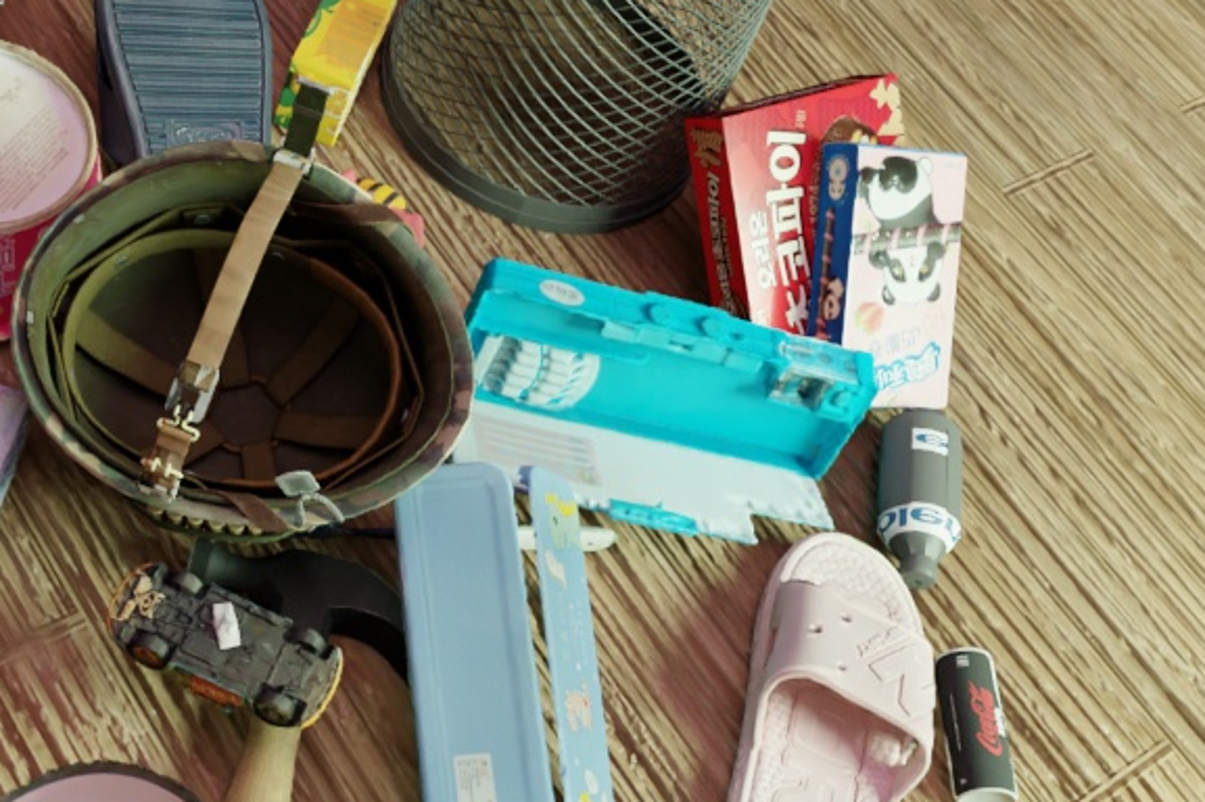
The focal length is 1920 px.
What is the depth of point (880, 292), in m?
1.11
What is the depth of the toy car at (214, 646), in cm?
90.0
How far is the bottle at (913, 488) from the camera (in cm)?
109.1
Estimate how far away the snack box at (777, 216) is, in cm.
114.8
